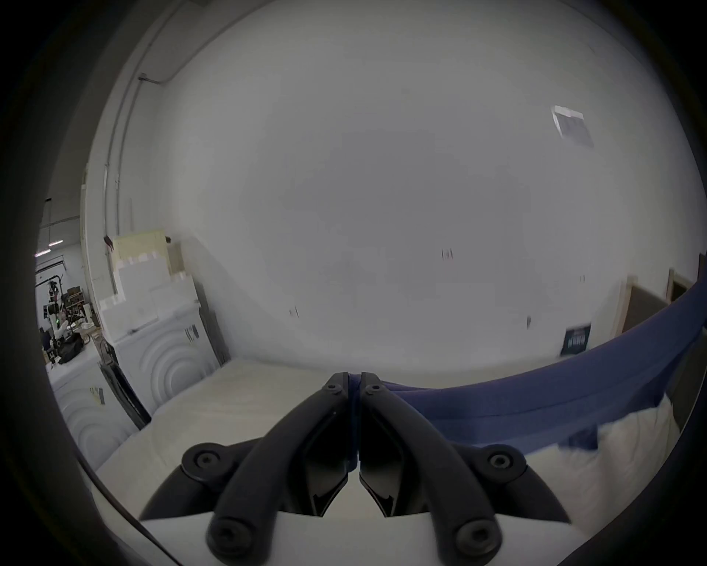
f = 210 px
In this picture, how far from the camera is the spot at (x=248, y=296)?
Approx. 0.984 meters
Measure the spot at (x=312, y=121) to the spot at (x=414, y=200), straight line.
Approx. 0.526 meters
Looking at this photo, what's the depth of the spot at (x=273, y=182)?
Approx. 0.777 meters
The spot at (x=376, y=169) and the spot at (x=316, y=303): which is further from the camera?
The spot at (x=316, y=303)
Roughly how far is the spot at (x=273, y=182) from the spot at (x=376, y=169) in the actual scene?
Approx. 0.438 meters
